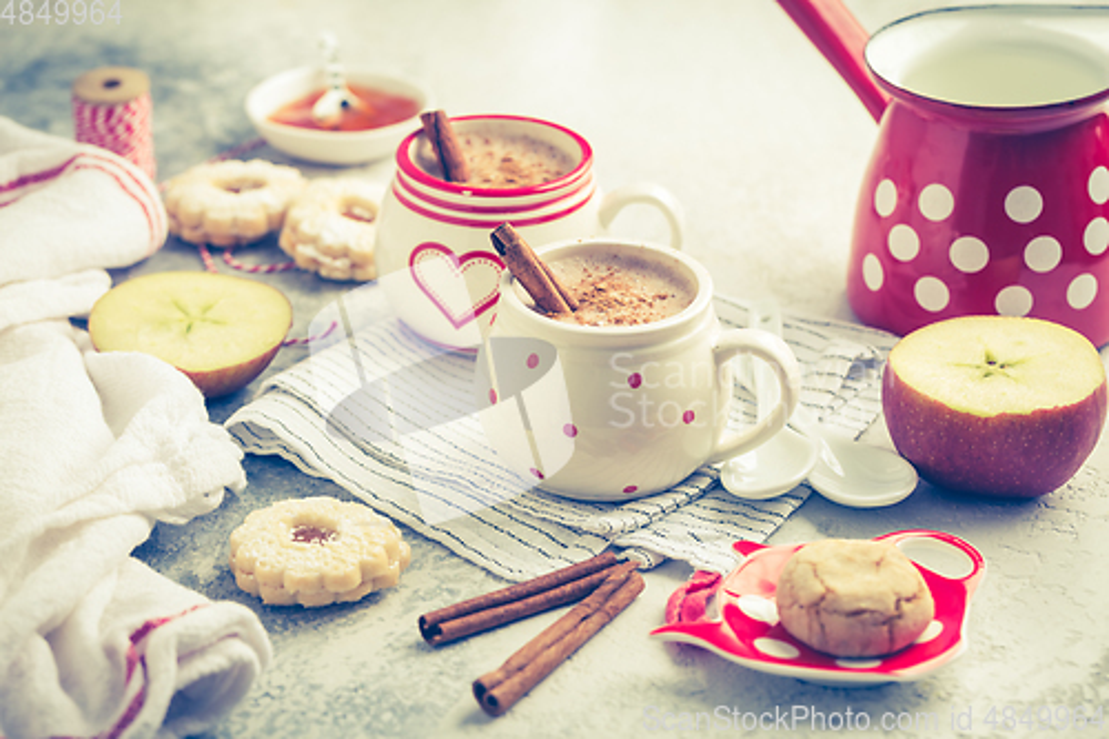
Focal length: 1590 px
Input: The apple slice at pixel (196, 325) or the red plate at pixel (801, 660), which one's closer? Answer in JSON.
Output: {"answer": "red plate"}
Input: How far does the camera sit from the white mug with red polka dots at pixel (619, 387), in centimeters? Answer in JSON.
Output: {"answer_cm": 54.6}
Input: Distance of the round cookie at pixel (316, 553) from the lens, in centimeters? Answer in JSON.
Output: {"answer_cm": 53.7}
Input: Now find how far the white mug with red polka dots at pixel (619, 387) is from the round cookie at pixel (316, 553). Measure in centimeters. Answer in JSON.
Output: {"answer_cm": 11.8}
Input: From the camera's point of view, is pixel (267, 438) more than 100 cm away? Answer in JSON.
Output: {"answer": false}
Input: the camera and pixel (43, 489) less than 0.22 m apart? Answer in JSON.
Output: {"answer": false}
